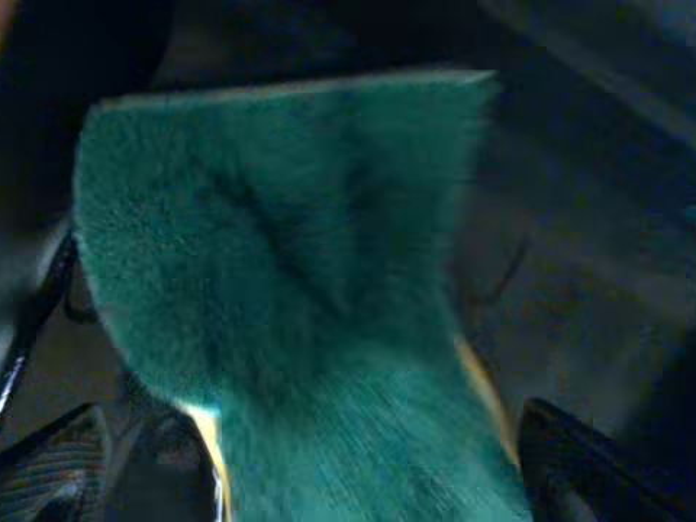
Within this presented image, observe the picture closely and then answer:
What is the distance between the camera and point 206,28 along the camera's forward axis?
0.096 m

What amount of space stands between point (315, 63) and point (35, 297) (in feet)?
0.270

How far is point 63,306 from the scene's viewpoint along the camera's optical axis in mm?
104

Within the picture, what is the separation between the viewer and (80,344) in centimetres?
10.7

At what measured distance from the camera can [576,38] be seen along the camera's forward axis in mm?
107

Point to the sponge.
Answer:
(284, 276)

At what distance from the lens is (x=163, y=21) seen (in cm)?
9.4

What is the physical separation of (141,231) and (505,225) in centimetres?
8.1

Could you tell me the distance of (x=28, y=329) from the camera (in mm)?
104

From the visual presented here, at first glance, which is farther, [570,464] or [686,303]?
[686,303]

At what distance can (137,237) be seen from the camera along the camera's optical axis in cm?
8.9

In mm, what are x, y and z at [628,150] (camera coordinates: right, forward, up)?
(66, 115, 26)

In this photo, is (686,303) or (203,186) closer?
(203,186)

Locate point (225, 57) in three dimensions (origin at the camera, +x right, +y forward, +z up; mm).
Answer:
(-26, 98, 43)

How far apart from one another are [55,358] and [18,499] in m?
0.048

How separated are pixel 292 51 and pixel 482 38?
41 mm

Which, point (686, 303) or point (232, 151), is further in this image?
point (686, 303)

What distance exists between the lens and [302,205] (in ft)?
0.319
